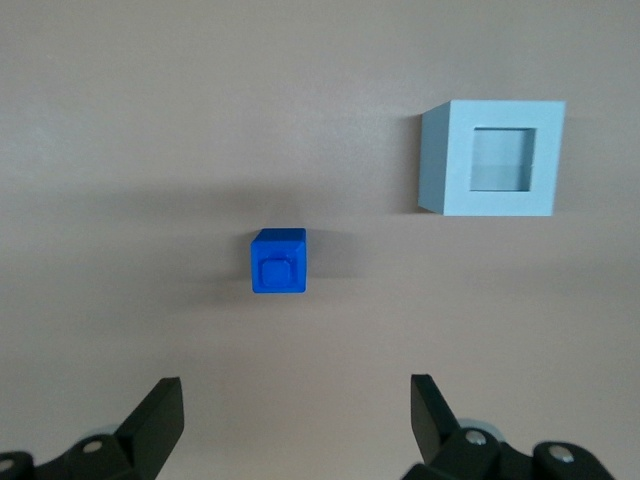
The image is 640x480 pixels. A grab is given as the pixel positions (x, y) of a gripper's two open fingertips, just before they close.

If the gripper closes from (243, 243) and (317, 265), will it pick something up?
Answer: Yes

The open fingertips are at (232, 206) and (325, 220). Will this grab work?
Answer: No

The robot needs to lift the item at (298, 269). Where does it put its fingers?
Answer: [[242, 261], [316, 261]]

